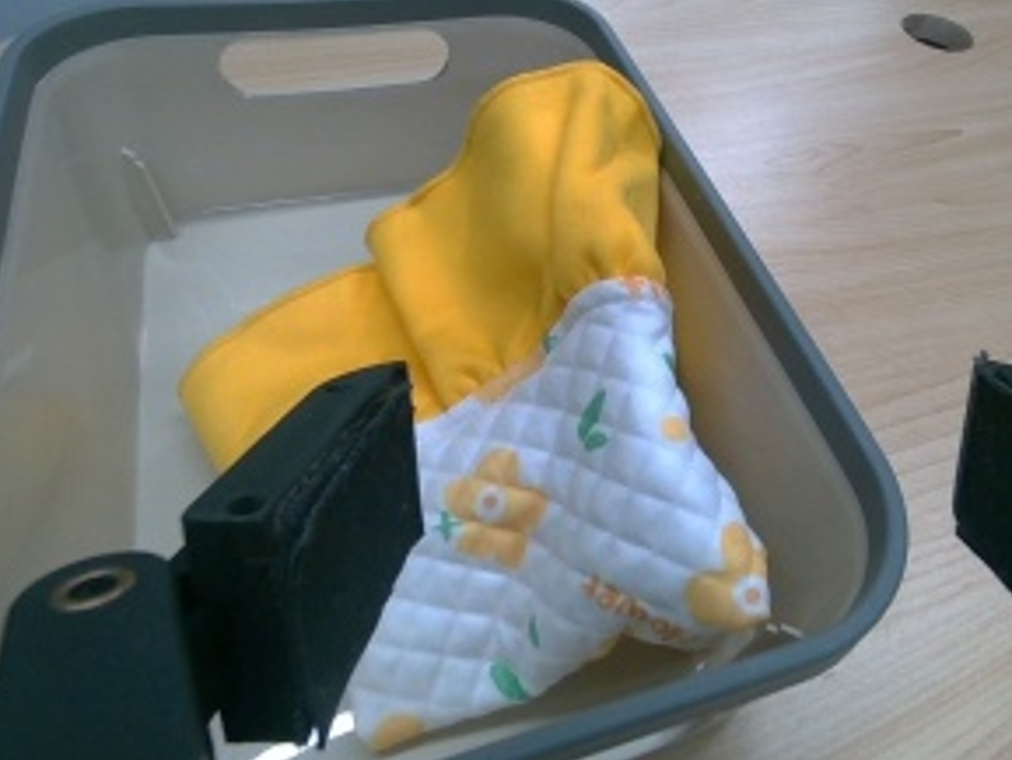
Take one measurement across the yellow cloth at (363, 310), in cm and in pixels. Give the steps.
Physical size ≈ 16.8 cm
Edge pixels: (189, 413), (657, 139)
Size in pixels = √((657 − 189)² + (413 − 139)²) = 542 px
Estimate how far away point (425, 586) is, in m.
0.196
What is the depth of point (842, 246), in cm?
35.4
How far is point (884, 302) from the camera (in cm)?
33.3
